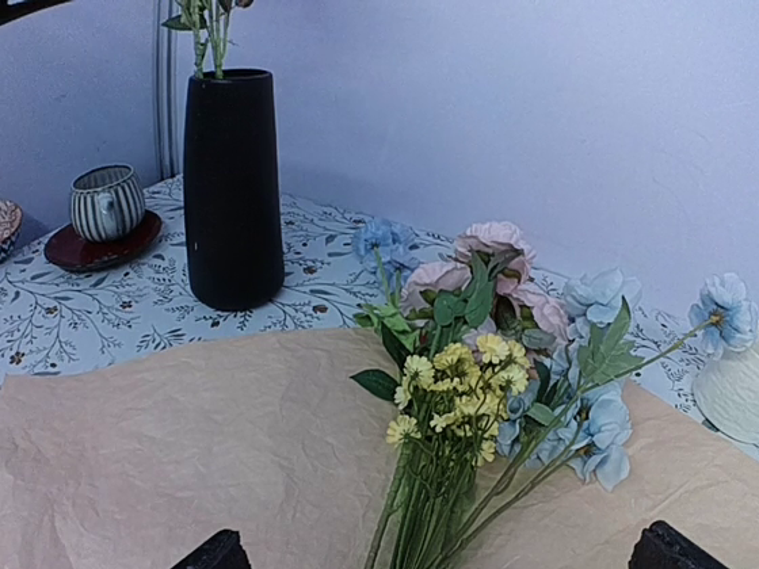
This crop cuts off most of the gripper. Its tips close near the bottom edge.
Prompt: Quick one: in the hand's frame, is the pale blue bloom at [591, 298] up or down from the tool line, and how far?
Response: In the gripper's own frame, the vertical correction needed to align with the pale blue bloom at [591, 298] is 46 millimetres down.

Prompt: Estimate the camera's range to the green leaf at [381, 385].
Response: 311 millimetres, roughly.

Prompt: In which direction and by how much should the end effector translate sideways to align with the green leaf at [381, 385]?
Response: I'd say 37 millimetres left.

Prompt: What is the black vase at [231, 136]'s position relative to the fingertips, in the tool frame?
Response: Roughly 161 millimetres left, 84 millimetres up and 289 millimetres forward.

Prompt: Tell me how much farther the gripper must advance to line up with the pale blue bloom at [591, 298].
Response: About 266 millimetres, forward only.

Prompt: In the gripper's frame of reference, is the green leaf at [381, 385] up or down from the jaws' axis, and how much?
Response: The up/down move of the end effector in its own frame that lines it up with the green leaf at [381, 385] is 84 millimetres down.

